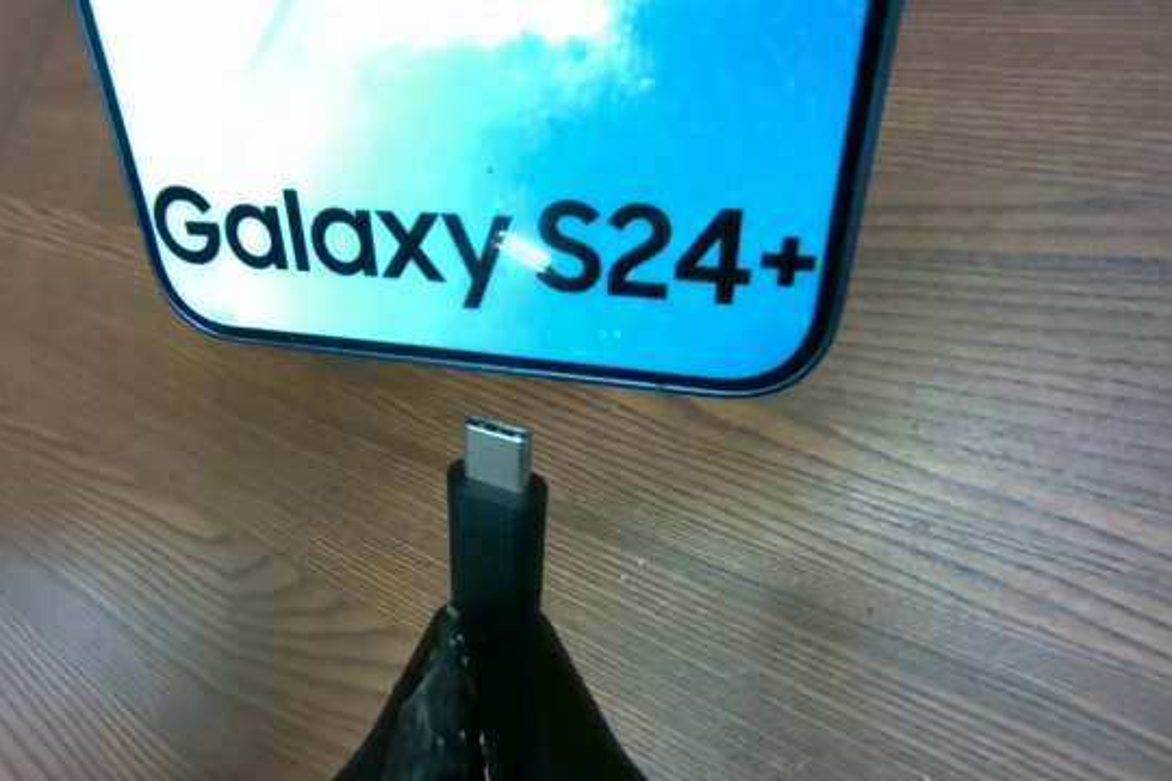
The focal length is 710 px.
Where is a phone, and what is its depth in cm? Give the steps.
Position in the image: (500, 185)
Edge pixels: (135, 198), (862, 198)
Size in the image = 862 - 135 = 727 px
Real size: about 7.3 cm
Distance = focal length * real size / size in the image = 710 * 7.3 / 727 = 7.1 cm
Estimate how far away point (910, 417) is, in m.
0.286
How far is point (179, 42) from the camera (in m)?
0.068
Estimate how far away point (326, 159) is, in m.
0.069
